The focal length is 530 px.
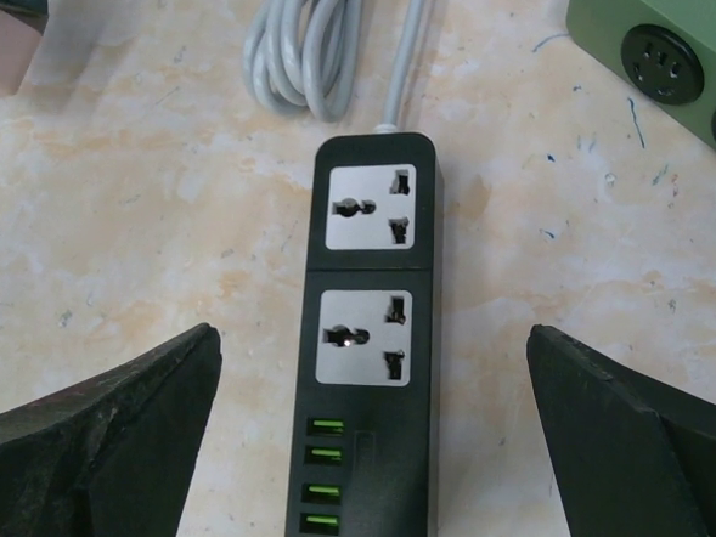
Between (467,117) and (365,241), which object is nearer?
(365,241)

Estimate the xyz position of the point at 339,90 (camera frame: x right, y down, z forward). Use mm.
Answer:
(-8, -82, 241)

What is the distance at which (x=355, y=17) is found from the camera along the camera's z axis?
0.800 feet

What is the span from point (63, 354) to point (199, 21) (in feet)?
0.599

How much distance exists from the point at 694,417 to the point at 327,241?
0.466 feet

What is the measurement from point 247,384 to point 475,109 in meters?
0.157

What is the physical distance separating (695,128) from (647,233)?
0.048 metres

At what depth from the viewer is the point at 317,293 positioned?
0.198m

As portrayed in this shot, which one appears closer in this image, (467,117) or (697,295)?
(697,295)

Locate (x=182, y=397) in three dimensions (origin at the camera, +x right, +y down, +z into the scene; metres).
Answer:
(-0.040, 0.030, 0.124)

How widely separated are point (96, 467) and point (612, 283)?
185 mm

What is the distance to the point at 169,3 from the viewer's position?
29.2 cm

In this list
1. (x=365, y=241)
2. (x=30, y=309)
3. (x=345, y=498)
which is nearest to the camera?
(x=345, y=498)

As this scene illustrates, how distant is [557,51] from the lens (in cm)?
23.2

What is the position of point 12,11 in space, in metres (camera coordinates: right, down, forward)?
(-0.150, -0.112, 0.236)

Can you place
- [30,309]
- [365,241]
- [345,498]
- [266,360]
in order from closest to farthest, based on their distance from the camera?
1. [345,498]
2. [365,241]
3. [266,360]
4. [30,309]

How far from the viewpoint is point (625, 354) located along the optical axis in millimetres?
195

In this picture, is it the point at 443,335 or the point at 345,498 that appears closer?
the point at 345,498

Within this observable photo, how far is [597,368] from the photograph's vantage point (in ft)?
0.347

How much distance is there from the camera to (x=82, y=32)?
301mm

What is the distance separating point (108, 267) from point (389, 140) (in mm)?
150

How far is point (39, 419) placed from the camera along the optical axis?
0.085 m

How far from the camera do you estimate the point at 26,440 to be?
0.074 metres
